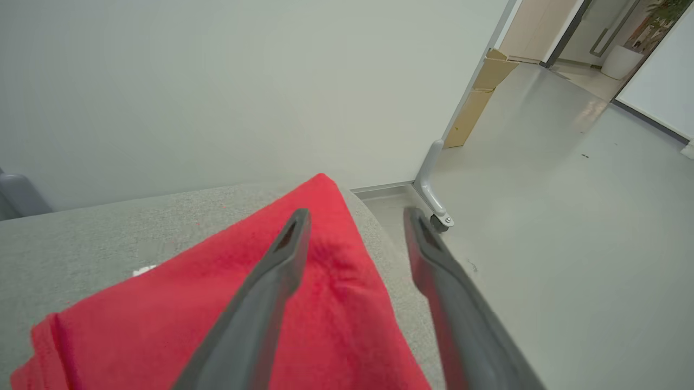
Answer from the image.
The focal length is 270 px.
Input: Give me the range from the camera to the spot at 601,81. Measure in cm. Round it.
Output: 305cm
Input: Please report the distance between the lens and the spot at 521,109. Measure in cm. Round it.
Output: 186cm
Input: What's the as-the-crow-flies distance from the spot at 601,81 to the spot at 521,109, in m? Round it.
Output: 2.30m
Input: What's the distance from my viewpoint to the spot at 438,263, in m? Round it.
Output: 0.08m
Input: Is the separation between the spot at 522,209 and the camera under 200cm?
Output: yes
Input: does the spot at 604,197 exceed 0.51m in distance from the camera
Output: yes
